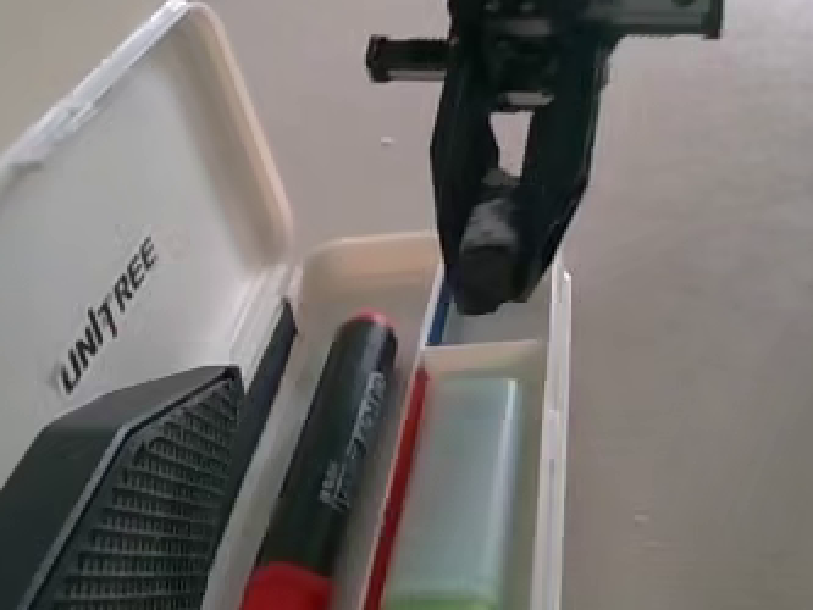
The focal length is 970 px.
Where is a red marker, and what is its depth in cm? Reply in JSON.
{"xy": [306, 516], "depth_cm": 22.4}
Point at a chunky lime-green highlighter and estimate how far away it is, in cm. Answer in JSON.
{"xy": [445, 579], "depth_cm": 20.7}
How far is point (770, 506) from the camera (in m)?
0.219
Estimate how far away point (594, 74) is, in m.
0.249
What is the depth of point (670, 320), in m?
0.281
